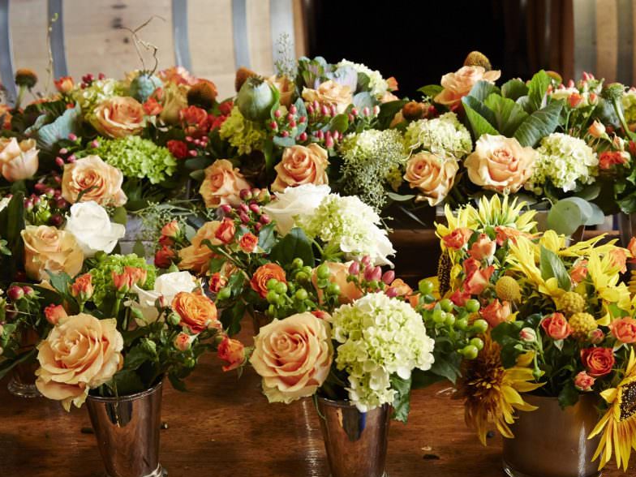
Can you estimate how wide the cream colored rose @ (78, 358) actually is, in metres? Digits only. 0.10
0.08 m wide hole, the white hydrangea @ (379, 347) pass or not
True or false? false
What's the distance from my viewpoint to the white hydrangea @ (379, 347), in metres? Digits only. 1.23
how far away is the white hydrangea @ (379, 347) from the cream colored rose @ (78, 358)
In metres, please. Digits only. 0.30
